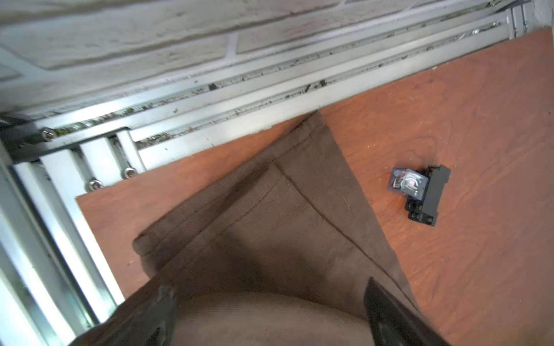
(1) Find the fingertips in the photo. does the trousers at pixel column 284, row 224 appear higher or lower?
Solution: In the photo, the trousers at pixel column 284, row 224 appears higher than the fingertips.
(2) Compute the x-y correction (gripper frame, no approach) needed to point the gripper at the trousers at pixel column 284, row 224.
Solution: You'd move 1.2 cm to the right and 4.7 cm down.
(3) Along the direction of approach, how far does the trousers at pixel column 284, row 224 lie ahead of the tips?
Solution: 9.8 cm forward.
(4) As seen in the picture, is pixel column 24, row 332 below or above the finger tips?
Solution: Pixel column 24, row 332 appears below the finger tips in the picture.
